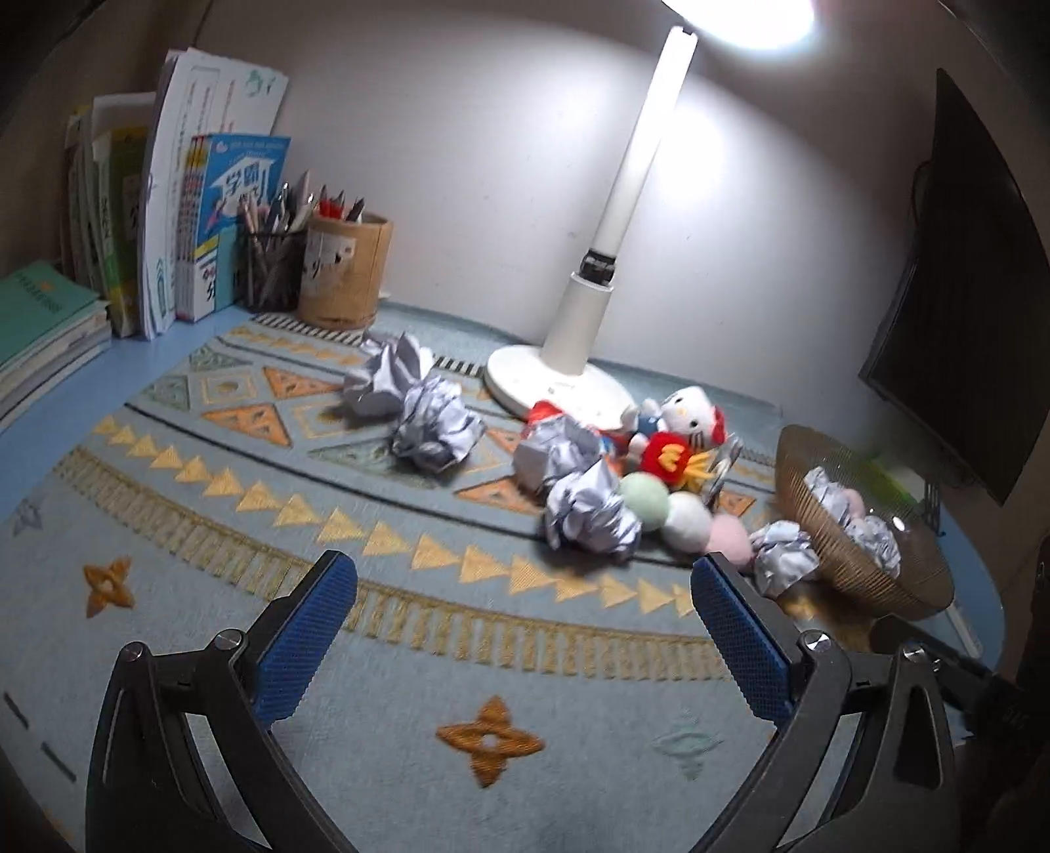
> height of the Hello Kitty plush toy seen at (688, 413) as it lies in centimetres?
7.8
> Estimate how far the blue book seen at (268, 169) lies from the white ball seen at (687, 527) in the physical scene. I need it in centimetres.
56.8
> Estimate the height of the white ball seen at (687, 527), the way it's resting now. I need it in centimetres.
3.0
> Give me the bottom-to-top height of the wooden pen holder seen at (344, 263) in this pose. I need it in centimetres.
11.2
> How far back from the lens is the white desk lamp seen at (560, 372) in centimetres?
42.0
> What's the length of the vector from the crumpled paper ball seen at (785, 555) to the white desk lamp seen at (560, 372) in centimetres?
28.2
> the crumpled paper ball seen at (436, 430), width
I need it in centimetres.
5.4
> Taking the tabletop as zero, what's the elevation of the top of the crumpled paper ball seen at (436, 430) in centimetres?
4.8
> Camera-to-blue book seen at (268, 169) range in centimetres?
33.0
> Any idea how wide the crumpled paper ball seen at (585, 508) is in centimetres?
4.9
